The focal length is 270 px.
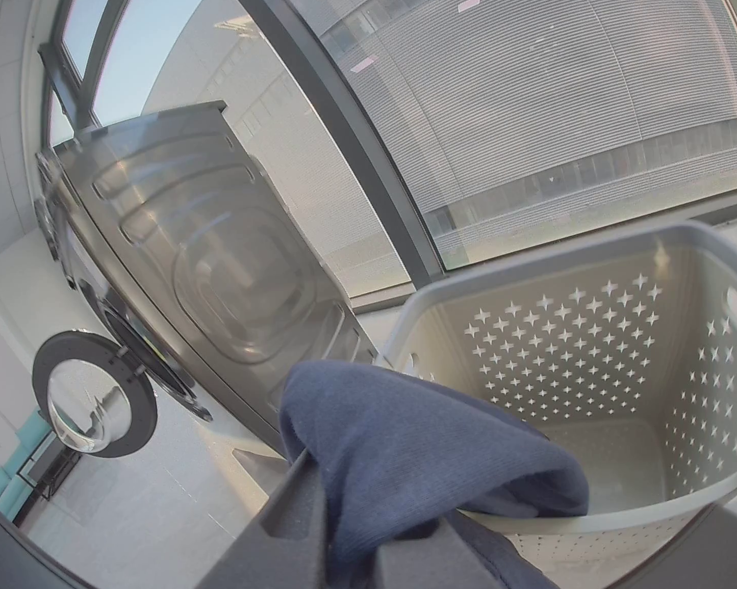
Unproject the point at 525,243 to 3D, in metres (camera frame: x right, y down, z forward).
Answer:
(0.535, -0.174, 0.832)

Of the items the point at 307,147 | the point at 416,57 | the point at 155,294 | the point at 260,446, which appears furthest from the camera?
the point at 307,147

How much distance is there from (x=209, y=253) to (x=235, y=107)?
804mm

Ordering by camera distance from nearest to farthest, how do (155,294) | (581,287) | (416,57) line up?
(581,287), (155,294), (416,57)

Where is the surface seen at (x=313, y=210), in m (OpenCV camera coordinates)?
(-0.217, -0.339, 1.021)

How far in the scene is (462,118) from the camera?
2.227 ft

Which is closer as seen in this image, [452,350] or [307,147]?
[452,350]

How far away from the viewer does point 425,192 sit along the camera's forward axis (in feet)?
2.802

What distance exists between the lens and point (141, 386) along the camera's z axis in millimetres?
586

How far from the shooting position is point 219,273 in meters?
0.407

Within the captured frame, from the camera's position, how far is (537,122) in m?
0.613

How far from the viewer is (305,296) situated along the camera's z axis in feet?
1.845

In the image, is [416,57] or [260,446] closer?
[260,446]

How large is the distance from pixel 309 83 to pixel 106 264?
0.667 metres

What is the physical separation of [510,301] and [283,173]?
0.949 meters

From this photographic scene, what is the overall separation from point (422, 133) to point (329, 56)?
384 millimetres

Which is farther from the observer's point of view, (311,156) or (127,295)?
(311,156)

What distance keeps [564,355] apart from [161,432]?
5.755 ft

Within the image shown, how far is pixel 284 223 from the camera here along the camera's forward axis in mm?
555

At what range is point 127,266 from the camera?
284 mm

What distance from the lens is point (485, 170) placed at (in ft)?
2.460

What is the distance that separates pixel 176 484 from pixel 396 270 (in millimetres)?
1246

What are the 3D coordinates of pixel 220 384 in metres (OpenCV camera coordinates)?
(-0.234, 0.145, 0.369)
